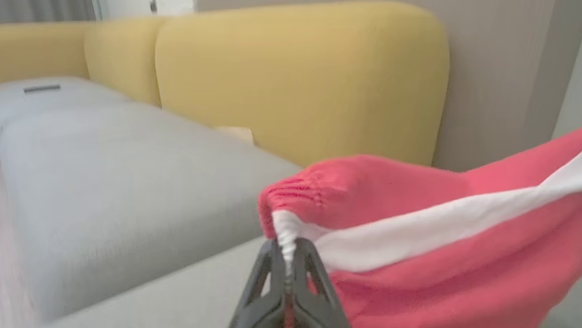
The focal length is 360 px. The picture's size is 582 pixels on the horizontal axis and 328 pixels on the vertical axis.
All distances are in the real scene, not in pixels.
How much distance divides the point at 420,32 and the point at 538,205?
70.3 cm

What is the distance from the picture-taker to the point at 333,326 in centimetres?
7.0

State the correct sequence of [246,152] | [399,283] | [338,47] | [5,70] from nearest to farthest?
1. [399,283]
2. [338,47]
3. [246,152]
4. [5,70]

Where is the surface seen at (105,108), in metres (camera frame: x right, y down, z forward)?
(-0.671, -0.199, 1.327)

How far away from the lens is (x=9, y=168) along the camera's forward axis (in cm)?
92.3

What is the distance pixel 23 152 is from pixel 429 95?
3.309ft

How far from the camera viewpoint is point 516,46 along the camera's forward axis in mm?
787

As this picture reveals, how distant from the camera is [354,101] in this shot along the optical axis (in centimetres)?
75.6

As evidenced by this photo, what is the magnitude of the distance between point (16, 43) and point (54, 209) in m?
2.248

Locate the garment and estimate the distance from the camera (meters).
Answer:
[448,292], 0.139 meters

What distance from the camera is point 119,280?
1.718 feet

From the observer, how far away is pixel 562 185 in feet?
0.538

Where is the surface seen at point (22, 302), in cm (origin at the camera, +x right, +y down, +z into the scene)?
(-69.8, 35.4, 86.3)

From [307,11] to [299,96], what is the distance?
0.657 feet

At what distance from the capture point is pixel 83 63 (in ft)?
8.085

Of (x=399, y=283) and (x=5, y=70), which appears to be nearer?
(x=399, y=283)

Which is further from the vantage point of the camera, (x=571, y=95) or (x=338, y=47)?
(x=571, y=95)

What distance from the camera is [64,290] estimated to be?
0.500 m
